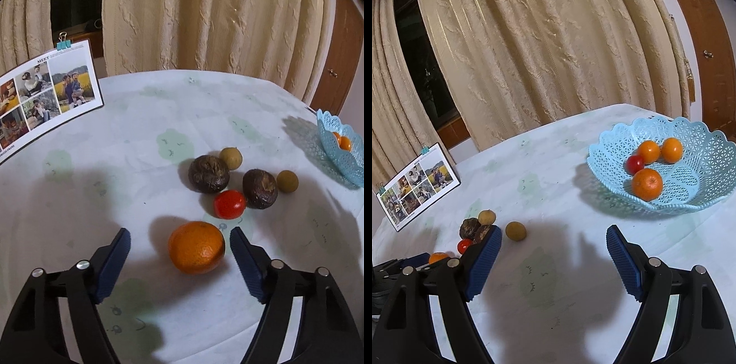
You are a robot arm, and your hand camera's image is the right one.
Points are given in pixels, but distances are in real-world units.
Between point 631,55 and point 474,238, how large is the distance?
92.6cm

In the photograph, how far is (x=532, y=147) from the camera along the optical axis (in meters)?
0.456

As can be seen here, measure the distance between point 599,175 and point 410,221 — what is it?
54.4 cm

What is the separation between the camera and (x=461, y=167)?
504mm

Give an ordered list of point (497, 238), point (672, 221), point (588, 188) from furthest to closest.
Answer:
point (588, 188) → point (672, 221) → point (497, 238)

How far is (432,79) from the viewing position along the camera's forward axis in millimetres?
1190

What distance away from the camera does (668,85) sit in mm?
648

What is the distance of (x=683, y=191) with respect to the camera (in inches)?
6.94

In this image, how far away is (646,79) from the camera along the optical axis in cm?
64.8

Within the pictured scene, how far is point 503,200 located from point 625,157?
8.83 inches

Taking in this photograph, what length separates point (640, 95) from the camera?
2.367 ft

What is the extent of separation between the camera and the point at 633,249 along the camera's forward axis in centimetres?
8.2

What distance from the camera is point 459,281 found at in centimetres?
5.9

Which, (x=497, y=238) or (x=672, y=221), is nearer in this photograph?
(x=497, y=238)

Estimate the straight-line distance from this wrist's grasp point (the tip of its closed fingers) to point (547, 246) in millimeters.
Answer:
77

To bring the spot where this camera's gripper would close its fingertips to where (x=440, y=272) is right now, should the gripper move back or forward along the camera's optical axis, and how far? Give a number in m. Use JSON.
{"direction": "back", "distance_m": 0.070}

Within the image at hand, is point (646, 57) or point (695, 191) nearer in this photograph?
point (695, 191)

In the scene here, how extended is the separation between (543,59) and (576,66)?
0.540 ft

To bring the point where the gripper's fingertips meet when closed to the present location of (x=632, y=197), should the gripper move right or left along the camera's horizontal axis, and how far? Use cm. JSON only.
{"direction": "right", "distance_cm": 6.7}

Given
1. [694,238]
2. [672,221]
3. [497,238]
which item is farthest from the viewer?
[672,221]

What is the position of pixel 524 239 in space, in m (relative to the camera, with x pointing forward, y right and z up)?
(0.215, -0.039, -0.075)

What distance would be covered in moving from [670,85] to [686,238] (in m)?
0.899

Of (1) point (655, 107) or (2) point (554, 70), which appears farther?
(1) point (655, 107)

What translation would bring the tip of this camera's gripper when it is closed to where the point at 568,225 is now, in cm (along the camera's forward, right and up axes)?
(8.1, 1.9, -1.7)

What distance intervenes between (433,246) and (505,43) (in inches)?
30.78

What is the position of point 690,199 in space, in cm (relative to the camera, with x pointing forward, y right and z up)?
(16.4, 17.0, -2.1)

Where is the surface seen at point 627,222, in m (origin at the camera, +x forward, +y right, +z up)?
(0.183, 0.085, -0.046)
